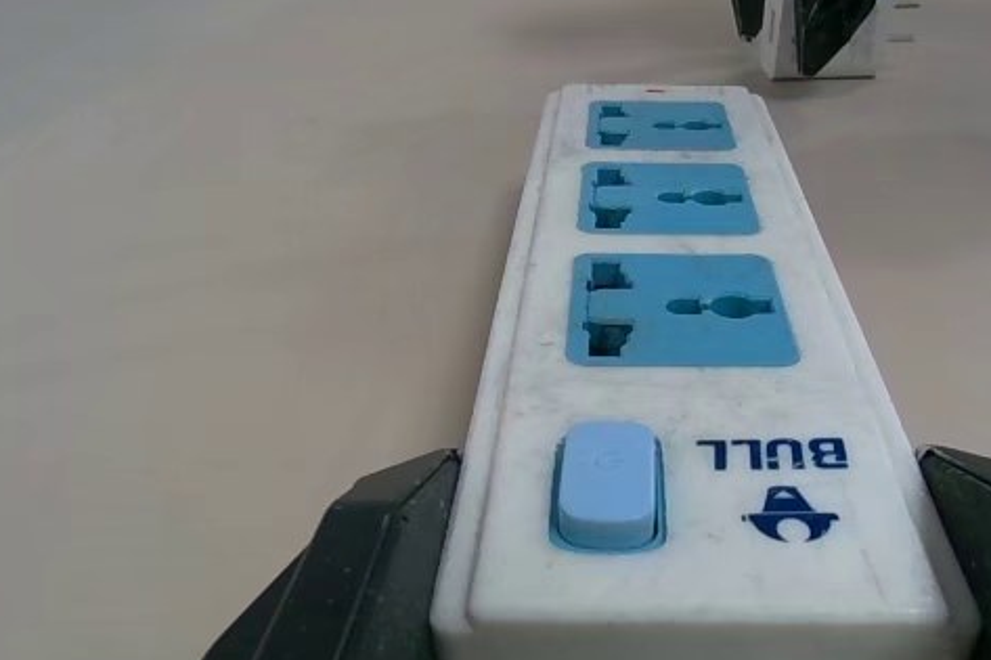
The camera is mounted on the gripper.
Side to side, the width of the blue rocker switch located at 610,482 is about 11 mm.
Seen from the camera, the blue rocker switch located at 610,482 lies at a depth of 89 mm.
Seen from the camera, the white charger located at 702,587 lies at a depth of 82 mm.
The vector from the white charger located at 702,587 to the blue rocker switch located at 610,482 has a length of 15 mm.
